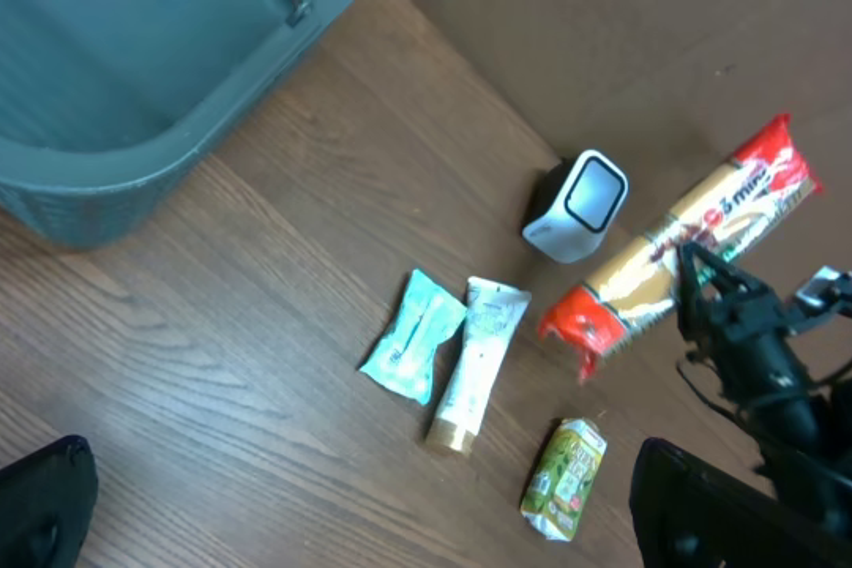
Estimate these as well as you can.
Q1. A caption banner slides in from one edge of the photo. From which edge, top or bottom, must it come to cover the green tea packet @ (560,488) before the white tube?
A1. bottom

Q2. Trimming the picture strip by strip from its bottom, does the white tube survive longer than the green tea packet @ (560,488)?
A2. yes

